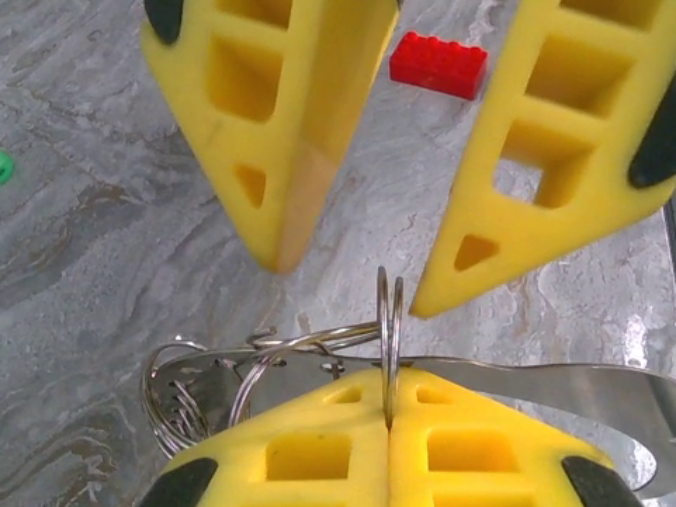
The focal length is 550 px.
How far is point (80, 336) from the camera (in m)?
0.306
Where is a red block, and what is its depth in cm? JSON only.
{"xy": [439, 65], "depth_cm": 38.3}
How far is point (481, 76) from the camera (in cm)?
38.9
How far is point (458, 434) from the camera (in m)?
0.071
